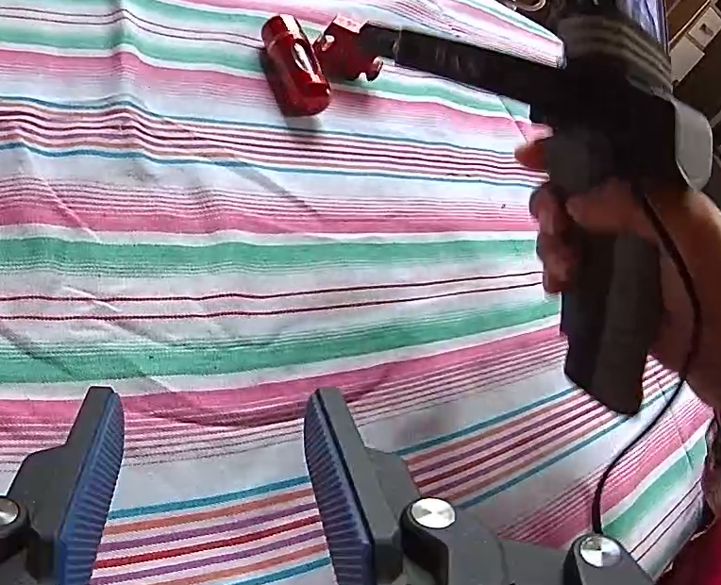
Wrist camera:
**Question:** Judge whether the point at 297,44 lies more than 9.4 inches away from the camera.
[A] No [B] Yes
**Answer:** B

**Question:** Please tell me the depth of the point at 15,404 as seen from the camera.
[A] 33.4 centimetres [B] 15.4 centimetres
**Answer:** B

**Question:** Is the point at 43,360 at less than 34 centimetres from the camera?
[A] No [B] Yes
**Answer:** B

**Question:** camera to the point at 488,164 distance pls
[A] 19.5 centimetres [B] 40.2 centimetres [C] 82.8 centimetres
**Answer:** B

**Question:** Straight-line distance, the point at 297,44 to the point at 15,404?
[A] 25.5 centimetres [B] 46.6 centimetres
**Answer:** A

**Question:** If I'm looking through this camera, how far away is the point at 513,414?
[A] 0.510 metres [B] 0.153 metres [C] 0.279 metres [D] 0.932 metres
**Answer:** C

